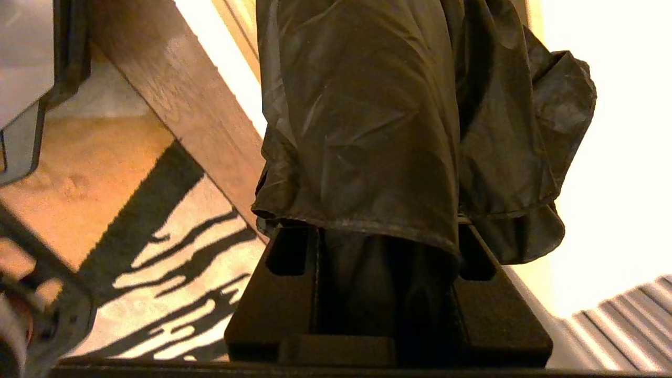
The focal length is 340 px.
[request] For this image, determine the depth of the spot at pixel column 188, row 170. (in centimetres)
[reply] ~70.0 centimeters
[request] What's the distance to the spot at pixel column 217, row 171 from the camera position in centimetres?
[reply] ~71.6 centimeters
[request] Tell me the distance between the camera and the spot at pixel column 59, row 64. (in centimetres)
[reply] ~36.7 centimeters
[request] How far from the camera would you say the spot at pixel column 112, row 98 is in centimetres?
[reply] ~60.5 centimeters
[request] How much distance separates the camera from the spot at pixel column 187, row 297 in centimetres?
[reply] ~85.4 centimeters
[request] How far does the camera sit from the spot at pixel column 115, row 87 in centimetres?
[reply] ~59.8 centimeters
